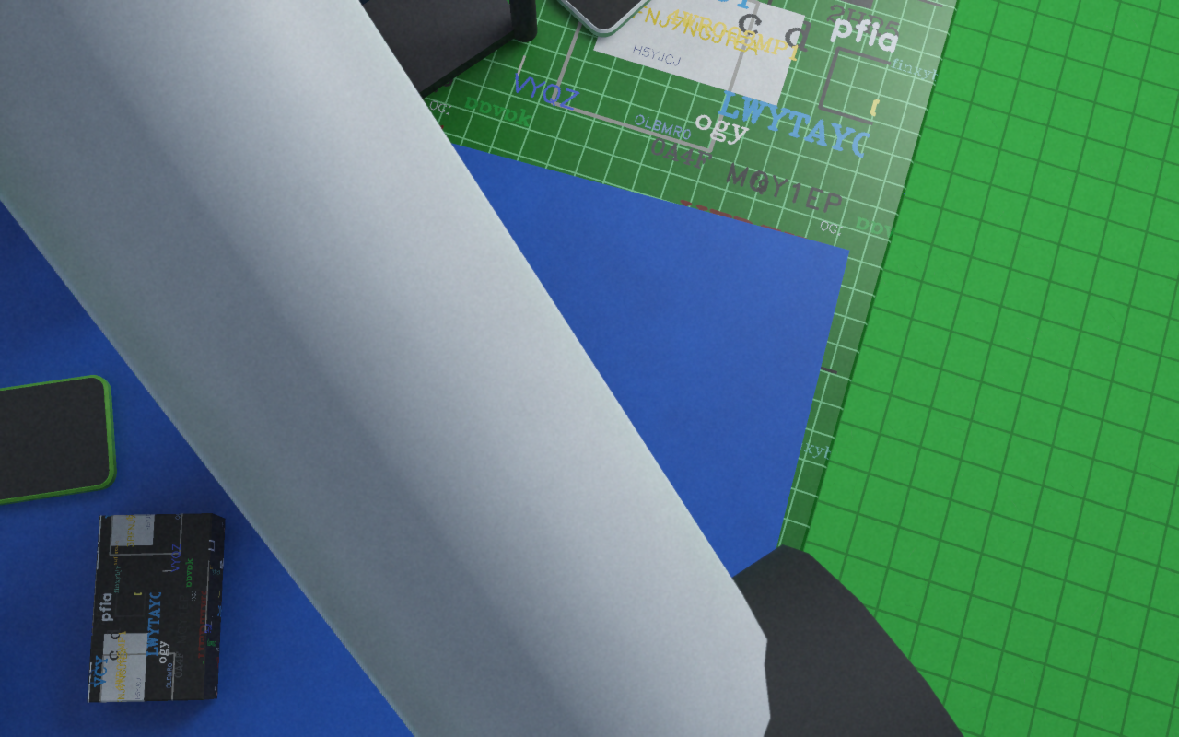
the surface at (363, 315) vs the box at (157, 608) nearer camera:
the surface at (363, 315)
the surface at (640, 637) vs the surface at (590, 351) nearer:
the surface at (640, 637)
the surface at (590, 351) / the box at (157, 608) distance:
28.3 centimetres
3D dist the surface at (390, 520) to the surface at (254, 649):
51.5 centimetres
the surface at (254, 649) depth estimate:
70.6 centimetres
